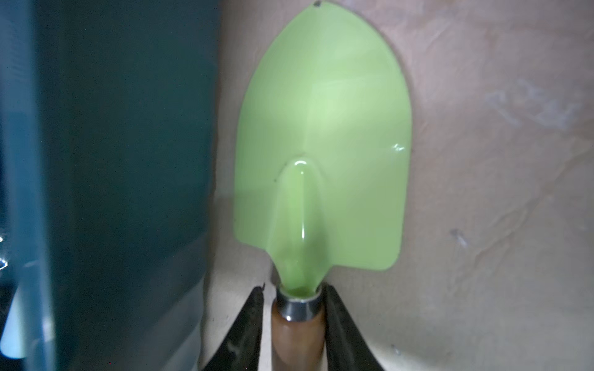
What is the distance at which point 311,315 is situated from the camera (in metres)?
0.082

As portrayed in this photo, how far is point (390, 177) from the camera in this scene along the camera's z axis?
0.267 feet

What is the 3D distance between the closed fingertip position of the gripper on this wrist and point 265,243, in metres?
0.028

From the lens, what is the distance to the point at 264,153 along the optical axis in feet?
0.311

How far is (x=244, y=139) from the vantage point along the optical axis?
9.9cm

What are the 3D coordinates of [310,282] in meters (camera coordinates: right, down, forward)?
(0.007, 0.038, 0.086)

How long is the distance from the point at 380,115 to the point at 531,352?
98mm

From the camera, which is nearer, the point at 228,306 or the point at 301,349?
the point at 301,349

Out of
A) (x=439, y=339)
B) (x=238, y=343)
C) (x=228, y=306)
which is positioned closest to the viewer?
(x=238, y=343)

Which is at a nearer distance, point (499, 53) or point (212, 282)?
point (499, 53)

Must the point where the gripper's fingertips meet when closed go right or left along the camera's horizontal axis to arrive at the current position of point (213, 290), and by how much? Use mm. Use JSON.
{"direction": "left", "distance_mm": 47}

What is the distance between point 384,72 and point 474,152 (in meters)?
0.042

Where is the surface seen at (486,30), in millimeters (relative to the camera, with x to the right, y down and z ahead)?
(64, -48, 69)

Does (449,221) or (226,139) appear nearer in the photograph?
(449,221)

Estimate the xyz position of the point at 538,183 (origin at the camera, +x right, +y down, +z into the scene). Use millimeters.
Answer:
(83, 0, 70)

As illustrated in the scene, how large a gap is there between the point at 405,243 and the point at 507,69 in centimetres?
6.6

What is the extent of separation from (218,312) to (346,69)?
5.26 inches

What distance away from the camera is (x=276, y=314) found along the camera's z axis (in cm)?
8.4

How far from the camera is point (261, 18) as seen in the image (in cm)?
9.1

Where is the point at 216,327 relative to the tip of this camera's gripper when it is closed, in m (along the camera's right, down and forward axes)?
(-0.046, 0.028, 0.027)

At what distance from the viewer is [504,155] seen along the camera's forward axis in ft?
0.236

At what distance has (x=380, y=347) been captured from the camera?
0.093 metres

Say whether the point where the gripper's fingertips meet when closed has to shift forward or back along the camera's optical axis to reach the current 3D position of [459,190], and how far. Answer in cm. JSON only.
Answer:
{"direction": "back", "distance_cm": 1.8}

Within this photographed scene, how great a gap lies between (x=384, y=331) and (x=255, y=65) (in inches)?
4.89

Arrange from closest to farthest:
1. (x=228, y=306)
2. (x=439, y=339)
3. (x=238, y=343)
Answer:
(x=238, y=343) < (x=439, y=339) < (x=228, y=306)

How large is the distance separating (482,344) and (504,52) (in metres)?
0.099

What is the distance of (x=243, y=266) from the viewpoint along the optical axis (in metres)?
0.112
